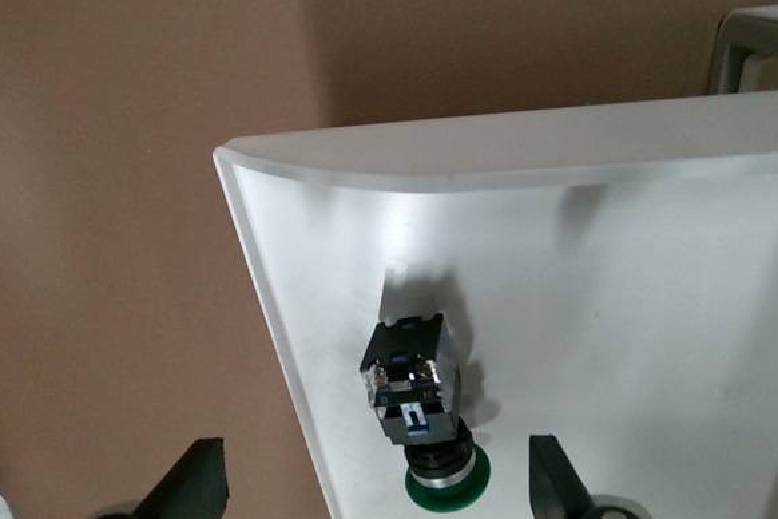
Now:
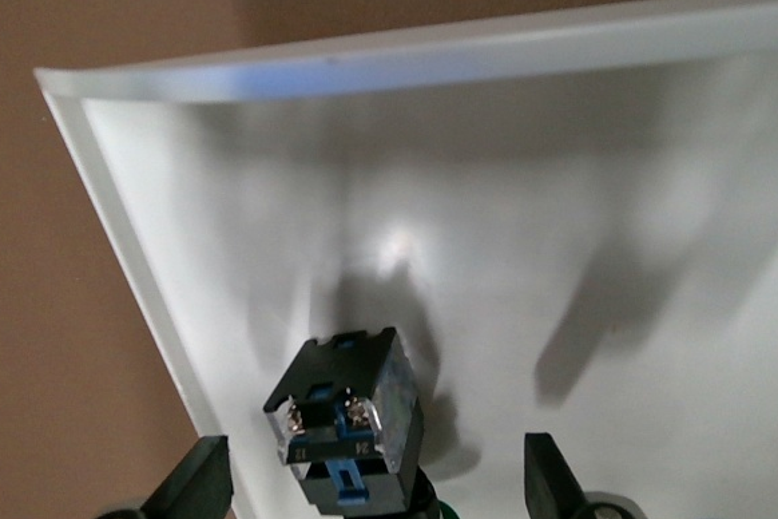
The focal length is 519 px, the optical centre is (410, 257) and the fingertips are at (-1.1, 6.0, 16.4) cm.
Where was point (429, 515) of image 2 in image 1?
[467, 445]
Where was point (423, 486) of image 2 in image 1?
[463, 425]
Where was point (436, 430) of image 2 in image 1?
[469, 388]
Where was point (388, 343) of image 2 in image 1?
[439, 324]
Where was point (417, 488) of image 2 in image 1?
[460, 426]
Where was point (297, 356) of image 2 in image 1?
[374, 334]
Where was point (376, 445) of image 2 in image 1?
[438, 392]
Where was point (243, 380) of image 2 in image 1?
[329, 352]
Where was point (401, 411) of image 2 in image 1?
[450, 371]
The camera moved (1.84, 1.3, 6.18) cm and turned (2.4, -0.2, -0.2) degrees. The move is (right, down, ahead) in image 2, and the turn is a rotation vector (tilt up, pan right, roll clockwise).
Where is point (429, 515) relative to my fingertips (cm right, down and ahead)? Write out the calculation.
Same point in image 1: (467, 445)
Lens distortion: small
Without the rotation = (467, 445) rotated by (-2.4, 0.2, 0.2) degrees = (469, 470)
Shift in y = 470 - 515 = -45 px
Pixels from centre = 470 - 257 = 213 px
Depth = (focal length · move down - pixels from centre · move ahead) / shift = (519 · 1.3 - 213 · 6.18) / (-45) = (674.7 - 1316.34) / (-45) = -641.64 / (-45) = 14.3 cm
Right of the camera = (x - centre x) · depth / focal length = (429 - 410) · 14.3 / 519 = 0.5 cm
Down from the camera = (y - centre y) · depth / focal length = (515 - 257) · 14.3 / 519 = 7.1 cm
From the fingertips = (right, down, depth) - fingertips = (0.5, 7.1, 14.3) - (-1.1, 6.0, 16.4) = (1.6, 1.1, -2.1) cm
Would the fingertips close on that exact spot? yes
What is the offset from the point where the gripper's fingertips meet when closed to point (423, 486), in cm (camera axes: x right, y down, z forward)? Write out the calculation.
Same point in image 1: (463, 425)
Lens distortion: small
Without the rotation = (463, 425) rotated by (-2.4, 0.2, 0.2) degrees = (465, 450)
Shift in x = 465 - 423 = 42 px
Pixels from centre = 465 - 410 = 55 px
Depth = (focal length · move right - pixels from centre · move ahead) / shift = (519 · 1.84 - 55 · 6.18) / 42 = (954.96 - 339.9) / 42 = 615.06 / 42 = 14.6 cm
Right of the camera = (x - centre x) · depth / focal length = (423 - 410) · 14.6 / 519 = 0.4 cm
Down from the camera = (y - centre y) · depth / focal length = (486 - 257) · 14.6 / 519 = 6.4 cm
From the fingertips = (right, down, depth) - fingertips = (0.4, 6.4, 14.6) - (-1.1, 6.0, 16.4) = (1.5, 0.4, -1.8) cm
Would the fingertips close on that exact spot? yes
